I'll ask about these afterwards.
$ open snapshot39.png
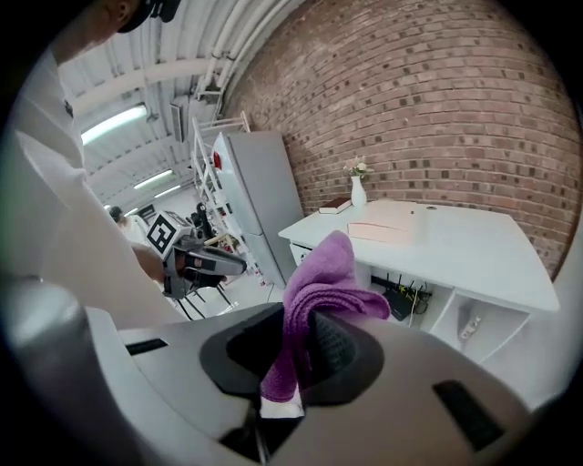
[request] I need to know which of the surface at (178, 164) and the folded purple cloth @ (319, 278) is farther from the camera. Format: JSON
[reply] {"answer": "surface at (178, 164)"}
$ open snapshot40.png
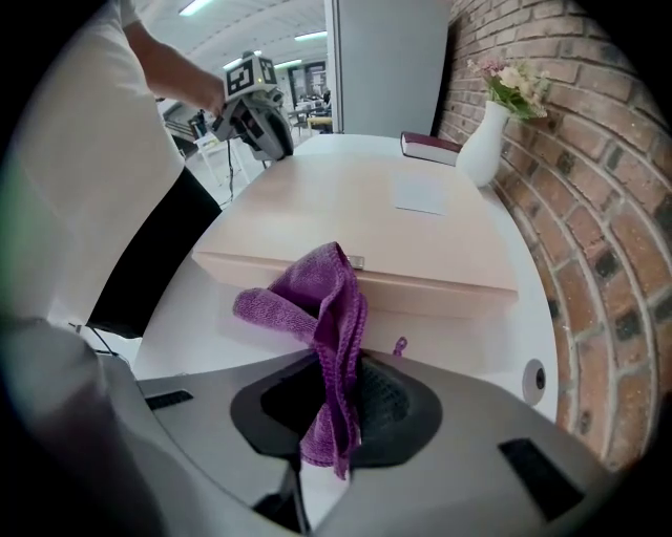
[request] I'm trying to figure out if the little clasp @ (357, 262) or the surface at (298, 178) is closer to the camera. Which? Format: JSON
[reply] {"answer": "little clasp @ (357, 262)"}
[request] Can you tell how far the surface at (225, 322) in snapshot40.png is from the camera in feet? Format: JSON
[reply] {"answer_ft": 0.5}
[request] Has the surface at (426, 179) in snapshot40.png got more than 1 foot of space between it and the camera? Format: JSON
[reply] {"answer": false}
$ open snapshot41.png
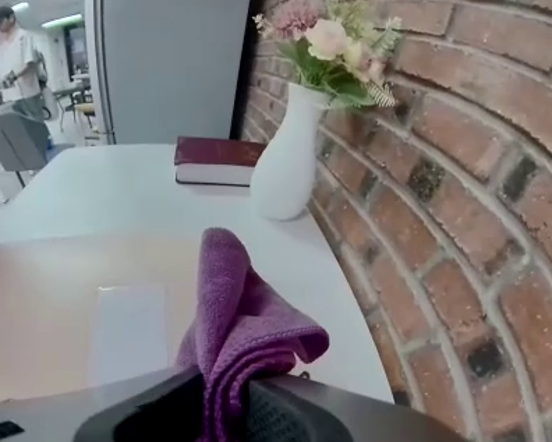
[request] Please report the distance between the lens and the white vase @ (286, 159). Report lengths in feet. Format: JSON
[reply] {"answer_ft": 1.1}
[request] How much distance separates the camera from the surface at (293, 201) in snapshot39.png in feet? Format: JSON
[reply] {"answer_ft": 4.5}
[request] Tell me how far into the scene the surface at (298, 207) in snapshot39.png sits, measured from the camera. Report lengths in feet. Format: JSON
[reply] {"answer_ft": 4.6}
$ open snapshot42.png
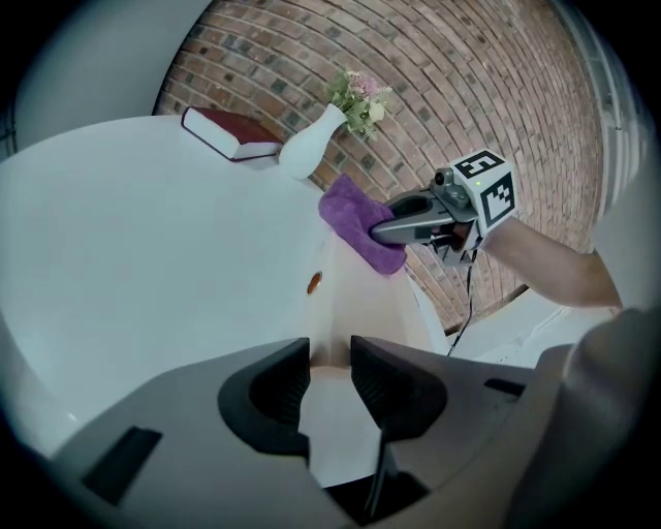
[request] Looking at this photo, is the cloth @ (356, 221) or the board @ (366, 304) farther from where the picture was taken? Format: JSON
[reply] {"answer": "cloth"}
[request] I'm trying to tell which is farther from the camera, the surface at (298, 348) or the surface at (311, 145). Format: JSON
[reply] {"answer": "surface at (311, 145)"}
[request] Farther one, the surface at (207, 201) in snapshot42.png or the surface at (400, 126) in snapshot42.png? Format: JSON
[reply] {"answer": "surface at (400, 126) in snapshot42.png"}
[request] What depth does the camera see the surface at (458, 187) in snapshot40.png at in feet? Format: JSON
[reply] {"answer_ft": 0.5}
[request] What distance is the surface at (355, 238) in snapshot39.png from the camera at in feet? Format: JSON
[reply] {"answer_ft": 1.9}
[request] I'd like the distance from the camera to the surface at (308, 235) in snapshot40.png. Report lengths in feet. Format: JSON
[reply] {"answer_ft": 0.4}
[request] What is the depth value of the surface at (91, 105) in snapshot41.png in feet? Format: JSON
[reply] {"answer_ft": 3.5}
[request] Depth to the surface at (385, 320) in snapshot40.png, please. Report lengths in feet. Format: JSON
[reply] {"answer_ft": 0.5}
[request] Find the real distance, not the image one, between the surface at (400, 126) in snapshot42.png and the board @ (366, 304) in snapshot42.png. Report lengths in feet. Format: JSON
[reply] {"answer_ft": 1.8}
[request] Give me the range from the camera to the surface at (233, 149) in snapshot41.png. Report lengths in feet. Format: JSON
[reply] {"answer_ft": 1.5}
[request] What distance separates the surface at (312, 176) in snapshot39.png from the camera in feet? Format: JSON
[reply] {"answer_ft": 4.0}
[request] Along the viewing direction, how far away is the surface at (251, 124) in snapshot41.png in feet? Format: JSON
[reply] {"answer_ft": 2.8}
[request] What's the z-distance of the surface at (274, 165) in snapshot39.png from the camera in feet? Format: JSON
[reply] {"answer_ft": 3.9}
